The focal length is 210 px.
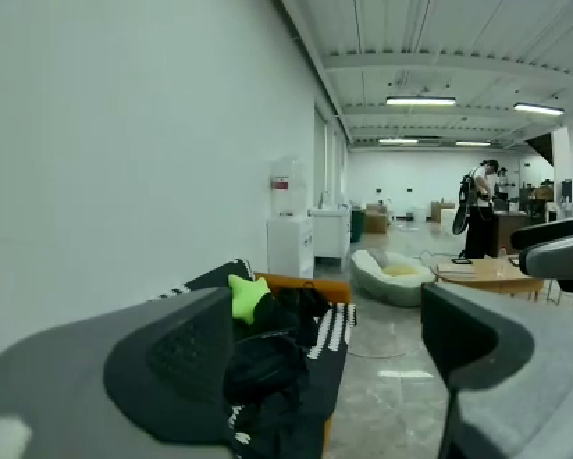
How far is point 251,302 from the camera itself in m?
1.015

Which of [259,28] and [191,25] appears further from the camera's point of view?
[259,28]

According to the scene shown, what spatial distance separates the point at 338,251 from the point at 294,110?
5.633 ft

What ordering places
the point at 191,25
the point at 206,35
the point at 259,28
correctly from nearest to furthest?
1. the point at 191,25
2. the point at 206,35
3. the point at 259,28

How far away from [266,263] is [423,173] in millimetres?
4379

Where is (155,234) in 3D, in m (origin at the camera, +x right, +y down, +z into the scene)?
(-0.512, 0.034, 0.793)

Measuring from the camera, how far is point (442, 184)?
3.991 meters

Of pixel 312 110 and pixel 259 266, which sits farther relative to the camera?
pixel 312 110

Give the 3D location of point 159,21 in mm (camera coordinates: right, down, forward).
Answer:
(-570, -784, 552)

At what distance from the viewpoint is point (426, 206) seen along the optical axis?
4.243m

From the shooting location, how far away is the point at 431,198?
4162 mm

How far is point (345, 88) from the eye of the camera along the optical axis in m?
2.923

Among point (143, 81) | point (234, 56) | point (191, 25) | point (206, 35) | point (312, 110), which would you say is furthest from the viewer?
point (312, 110)

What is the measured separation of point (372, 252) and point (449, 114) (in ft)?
11.024

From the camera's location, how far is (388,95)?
116.19 inches

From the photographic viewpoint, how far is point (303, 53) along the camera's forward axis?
2.009 metres

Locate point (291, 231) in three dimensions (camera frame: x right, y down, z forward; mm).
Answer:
(34, 17, 1553)

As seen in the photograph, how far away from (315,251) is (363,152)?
310.0cm

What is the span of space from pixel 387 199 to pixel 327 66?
133.65 inches

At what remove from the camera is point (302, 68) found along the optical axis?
6.663 feet

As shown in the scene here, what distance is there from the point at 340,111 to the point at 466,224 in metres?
2.988

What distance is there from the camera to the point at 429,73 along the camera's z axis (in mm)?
2021

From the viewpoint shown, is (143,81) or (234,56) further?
(234,56)
